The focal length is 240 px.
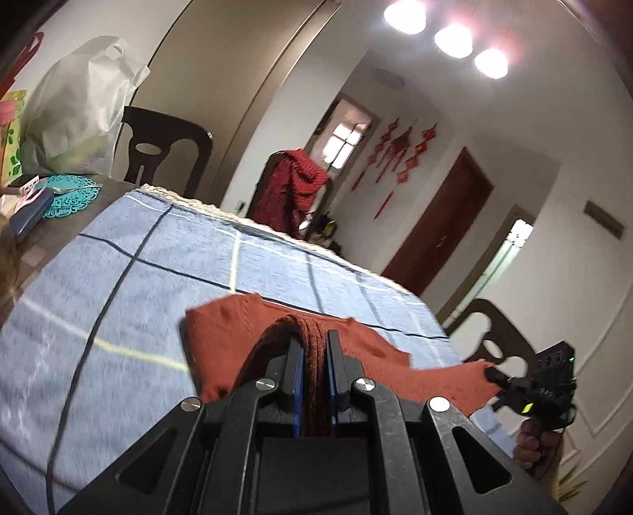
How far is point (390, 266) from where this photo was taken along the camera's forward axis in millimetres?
2658

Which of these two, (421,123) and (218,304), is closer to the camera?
(218,304)

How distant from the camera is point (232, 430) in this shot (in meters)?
0.06

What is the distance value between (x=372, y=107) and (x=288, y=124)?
2.01 meters

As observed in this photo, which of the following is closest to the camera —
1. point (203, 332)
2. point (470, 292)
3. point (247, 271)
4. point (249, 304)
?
point (203, 332)

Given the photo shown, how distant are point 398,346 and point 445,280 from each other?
2.84m

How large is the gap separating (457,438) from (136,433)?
0.22 metres

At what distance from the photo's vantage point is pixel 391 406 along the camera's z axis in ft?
0.23

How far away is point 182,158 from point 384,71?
276.0 cm

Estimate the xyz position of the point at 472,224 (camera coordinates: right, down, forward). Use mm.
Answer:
(2070, -631, 2651)

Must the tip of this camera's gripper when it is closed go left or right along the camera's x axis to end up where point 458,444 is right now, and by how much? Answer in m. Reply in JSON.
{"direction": "right", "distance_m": 0.047}

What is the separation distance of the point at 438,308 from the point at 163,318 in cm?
319.7

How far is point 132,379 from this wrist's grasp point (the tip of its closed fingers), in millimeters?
183

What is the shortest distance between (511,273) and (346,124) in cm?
313.4

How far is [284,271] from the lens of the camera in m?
0.49

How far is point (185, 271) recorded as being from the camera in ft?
1.08

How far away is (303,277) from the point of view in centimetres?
50.2

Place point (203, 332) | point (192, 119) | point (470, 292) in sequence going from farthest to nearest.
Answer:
point (470, 292), point (192, 119), point (203, 332)

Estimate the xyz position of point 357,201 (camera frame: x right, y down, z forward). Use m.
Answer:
(0.609, -0.987, 3.227)

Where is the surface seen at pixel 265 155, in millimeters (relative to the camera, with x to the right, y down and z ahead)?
(-372, -915, 1735)

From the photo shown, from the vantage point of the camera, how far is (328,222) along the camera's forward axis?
3.46m

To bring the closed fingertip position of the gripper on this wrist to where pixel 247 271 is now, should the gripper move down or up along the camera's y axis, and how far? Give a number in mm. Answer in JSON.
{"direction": "up", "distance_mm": 36}

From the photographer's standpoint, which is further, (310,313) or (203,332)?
(310,313)

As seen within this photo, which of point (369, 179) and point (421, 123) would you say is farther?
point (369, 179)

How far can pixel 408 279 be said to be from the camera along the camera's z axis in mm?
2962

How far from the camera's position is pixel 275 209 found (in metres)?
1.18

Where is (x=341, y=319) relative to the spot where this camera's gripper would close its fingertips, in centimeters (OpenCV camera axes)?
(5.2, 5.2, 31.4)
